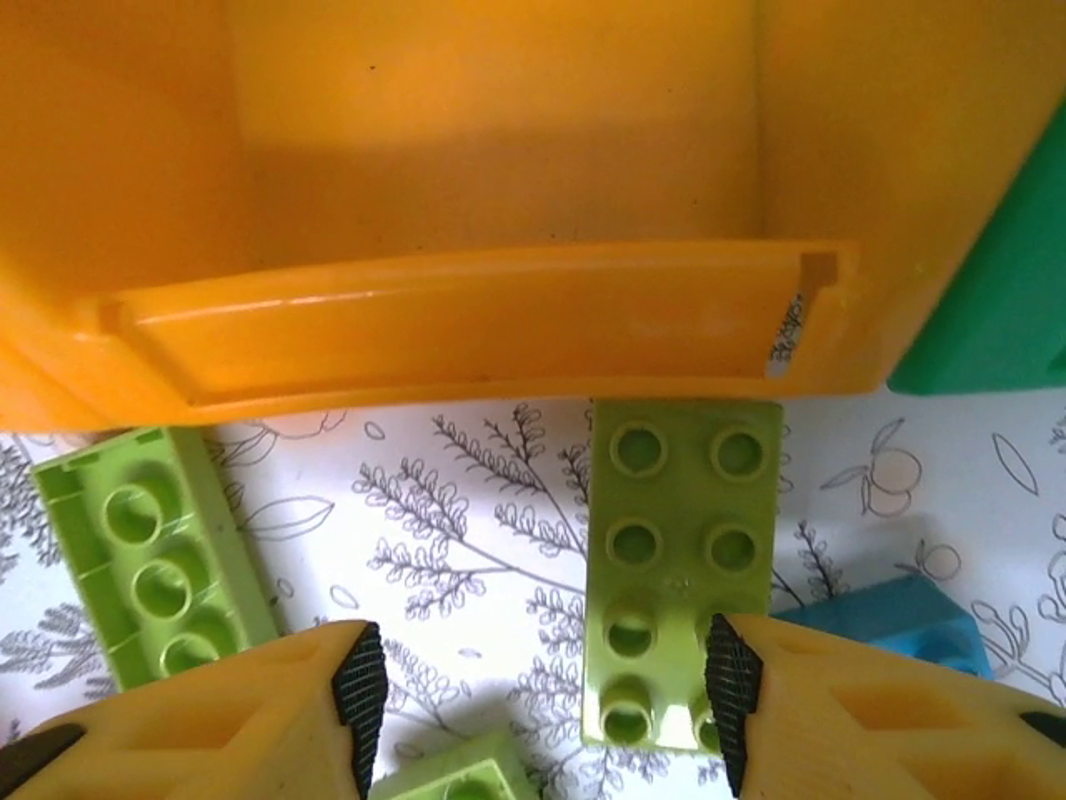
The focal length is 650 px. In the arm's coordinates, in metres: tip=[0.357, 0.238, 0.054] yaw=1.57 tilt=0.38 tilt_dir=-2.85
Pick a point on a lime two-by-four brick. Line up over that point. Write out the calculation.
Lime two-by-four brick: at (680, 534)
Spot straight below the gripper: (566, 560)
Error right in the image ≈ 0.021 m
Error up in the image ≈ 0.011 m
Image right, in the arm's axes = (cos(yaw), sin(yaw)) = (cos(1.57), sin(1.57)) = (0.001, 1.000)
Image up, in the arm's axes = (-sin(yaw), cos(yaw)) = (-1.000, 0.001)
Move = error right · image right + error up · image up = 0.021 · (0.001, 1.000) + 0.011 · (-1.000, 0.001) = (-0.011, 0.021) m
Goal = tip + move = (0.357, 0.238) + (-0.011, 0.021) = (0.346, 0.259) m
Length of the move = √((-0.011)² + 0.021²) = 0.024 m
Lined up before moving (within 0.02 m)? 0.024 ≥ 0.02, so no
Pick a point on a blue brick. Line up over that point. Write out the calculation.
Blue brick: at (883, 620)
Spot straight below the gripper: (566, 560)
Error right in the image ≈ 0.058 m
Error up in the image ≈ -0.008 m
Image right, in the arm's axes = (cos(yaw), sin(yaw)) = (cos(1.57), sin(1.57)) = (0.001, 1.000)
Image up, in the arm's axes = (-sin(yaw), cos(yaw)) = (-1.000, 0.001)
Move = error right · image right + error up · image up = 0.058 · (0.001, 1.000) + (-0.008) · (-1.000, 0.001) = (0.008, 0.058) m
Goal = tip + move = (0.357, 0.238) + (0.008, 0.058) = (0.365, 0.296) m
Length of the move = √(0.008² + 0.058²) = 0.059 m
Lined up before moving (within 0.02 m)? 0.059 ≥ 0.02, so no
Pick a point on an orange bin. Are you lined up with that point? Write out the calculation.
Orange bin: at (467, 317)
Spot straight below the gripper: (566, 560)
Error right in the image ≈ -0.010 m
Error up in the image ≈ 0.047 m
Image right, in the arm's axes = (cos(yaw), sin(yaw)) = (cos(1.57), sin(1.57)) = (0.001, 1.000)
Image up, in the arm's axes = (-sin(yaw), cos(yaw)) = (-1.000, 0.001)
Move = error right · image right + error up · image up = -0.010 · (0.001, 1.000) + 0.047 · (-1.000, 0.001) = (-0.047, -0.010) m
Goal = tip + move = (0.357, 0.238) + (-0.047, -0.010) = (0.310, 0.228) m
Length of the move = √((-0.047)² + (-0.010)²) = 0.048 m
Lined up (within 0.02 m)? 0.048 ≥ 0.02, so no
